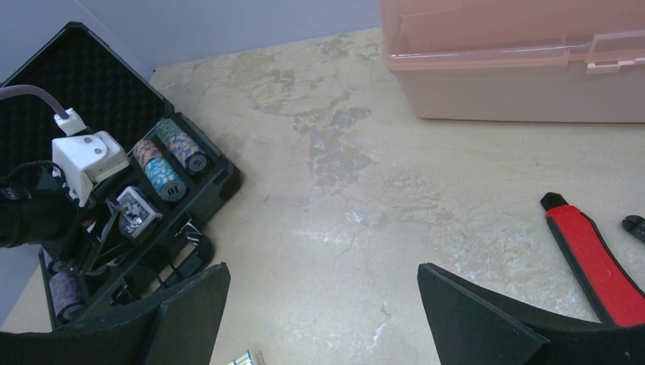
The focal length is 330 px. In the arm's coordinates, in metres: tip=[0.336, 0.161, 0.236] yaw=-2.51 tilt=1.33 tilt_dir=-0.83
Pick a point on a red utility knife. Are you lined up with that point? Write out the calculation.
Red utility knife: at (614, 296)
Going straight down, the gripper lands at: (416, 336)
Error right in the image ~ 0.163 m
Error up in the image ~ 0.016 m
Image right, in the arm's axes = (cos(yaw), sin(yaw)) = (cos(-2.51), sin(-2.51)) = (-0.807, -0.590)
Image up, in the arm's axes = (-sin(yaw), cos(yaw)) = (0.590, -0.807)
Move = error right * image right + error up * image up = 0.163 * (-0.807, -0.590) + 0.016 * (0.590, -0.807) = (-0.122, -0.109) m
Goal = tip + move = (0.336, 0.161) + (-0.122, -0.109) = (0.214, 0.052) m
Distance to move = sqrt((-0.122)**2 + (-0.109)**2) = 0.164 m
Lined up (within 0.02 m)? 0.164 >= 0.02, so no
